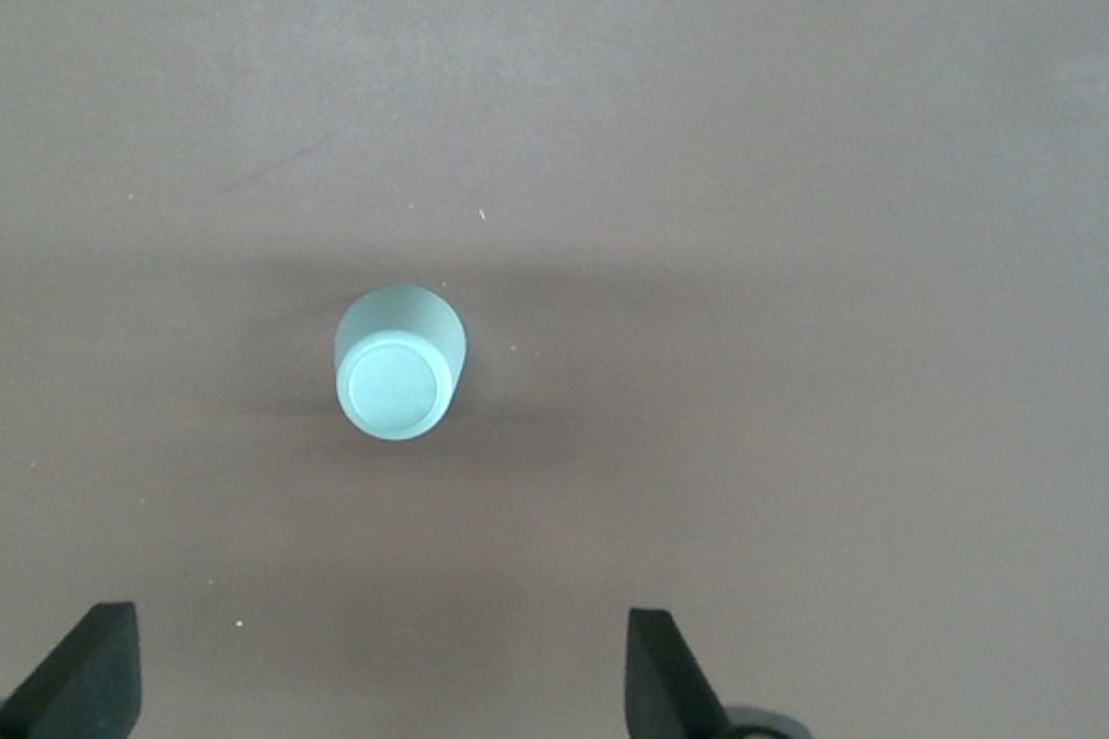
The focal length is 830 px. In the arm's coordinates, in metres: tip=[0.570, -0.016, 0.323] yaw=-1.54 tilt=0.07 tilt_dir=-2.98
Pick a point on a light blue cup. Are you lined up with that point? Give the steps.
Light blue cup: at (401, 339)
Where the gripper would land: (414, 359)
Error right in the image ≈ -0.007 m
Error up in the image ≈ 0.009 m
Image right, in the arm's axes = (cos(yaw), sin(yaw)) = (cos(-1.54), sin(-1.54)) = (0.031, -1.000)
Image up, in the arm's axes = (-sin(yaw), cos(yaw)) = (1.000, 0.031)
Move = error right × image right + error up × image up = -0.007 × (0.031, -1.000) + 0.009 × (1.000, 0.031) = (0.009, 0.007) m
Goal = tip + move = (0.570, -0.016) + (0.009, 0.007) = (0.579, -0.009) m
Distance to move = √(0.009² + 0.007²) = 0.011 m
Lined up (within 0.02 m)? 0.011 < 0.02, so yes
